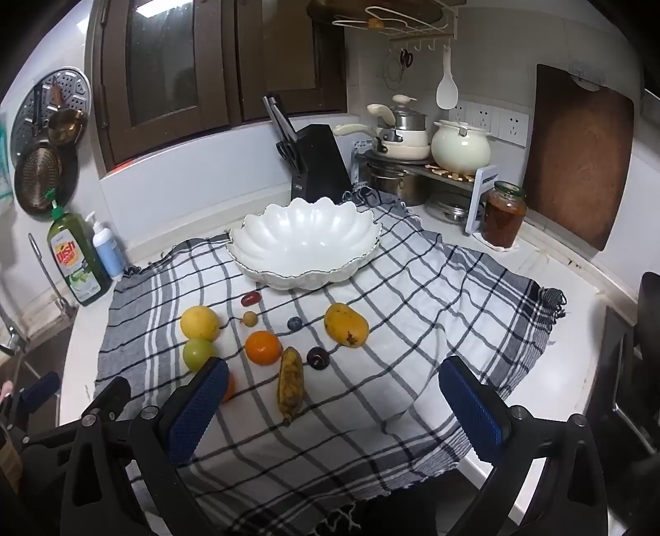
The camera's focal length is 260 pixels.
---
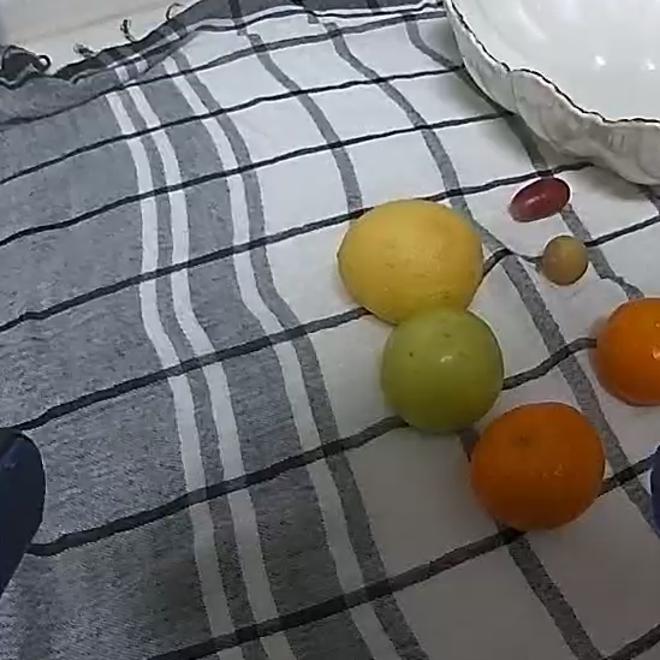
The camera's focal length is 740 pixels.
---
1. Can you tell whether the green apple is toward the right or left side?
Right.
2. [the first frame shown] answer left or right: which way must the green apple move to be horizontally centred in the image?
Right.
